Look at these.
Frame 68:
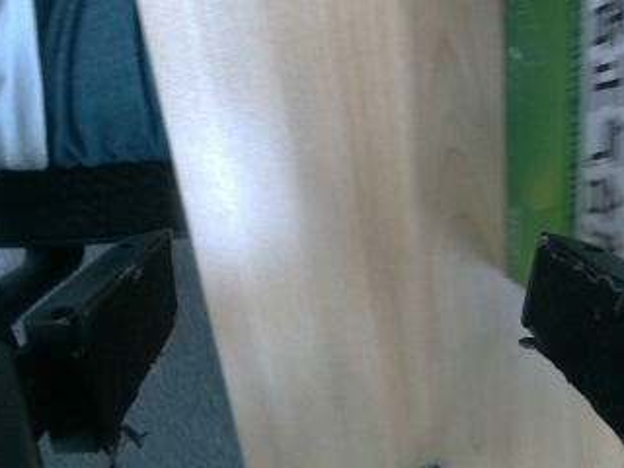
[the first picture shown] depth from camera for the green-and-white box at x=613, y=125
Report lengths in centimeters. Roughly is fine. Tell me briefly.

About 12 centimetres from the camera.

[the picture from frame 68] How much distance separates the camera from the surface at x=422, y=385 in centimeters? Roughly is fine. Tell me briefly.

Roughly 21 centimetres.

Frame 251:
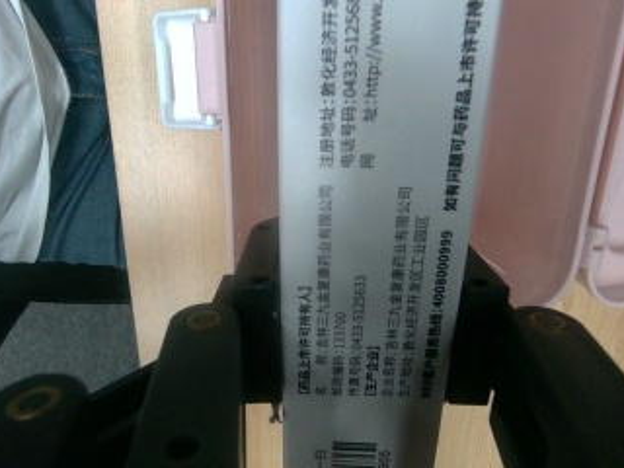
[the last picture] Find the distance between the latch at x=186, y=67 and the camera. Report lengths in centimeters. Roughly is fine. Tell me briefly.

Its depth is about 17 centimetres.

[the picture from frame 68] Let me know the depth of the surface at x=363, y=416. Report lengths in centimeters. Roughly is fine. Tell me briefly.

22 centimetres, roughly.

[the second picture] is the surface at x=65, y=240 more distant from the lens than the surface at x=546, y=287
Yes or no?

yes

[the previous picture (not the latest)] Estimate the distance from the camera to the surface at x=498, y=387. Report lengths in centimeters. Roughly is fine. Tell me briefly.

Looks like 21 centimetres.

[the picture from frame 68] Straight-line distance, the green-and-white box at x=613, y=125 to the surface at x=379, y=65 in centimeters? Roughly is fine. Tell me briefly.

Approximately 9 centimetres.

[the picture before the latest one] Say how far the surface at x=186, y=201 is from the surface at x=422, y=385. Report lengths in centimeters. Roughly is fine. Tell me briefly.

~15 centimetres

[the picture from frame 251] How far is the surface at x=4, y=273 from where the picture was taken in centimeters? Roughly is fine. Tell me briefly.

45 centimetres.

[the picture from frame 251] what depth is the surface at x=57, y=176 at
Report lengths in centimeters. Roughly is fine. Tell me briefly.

The surface at x=57, y=176 sits about 32 centimetres away.

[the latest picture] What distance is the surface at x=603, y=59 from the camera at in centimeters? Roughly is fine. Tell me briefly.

It's about 18 centimetres away.

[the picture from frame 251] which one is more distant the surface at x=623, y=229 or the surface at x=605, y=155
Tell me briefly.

The more distant is the surface at x=623, y=229.

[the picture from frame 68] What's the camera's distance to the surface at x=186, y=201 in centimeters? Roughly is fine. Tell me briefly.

I'd estimate 20 centimetres.

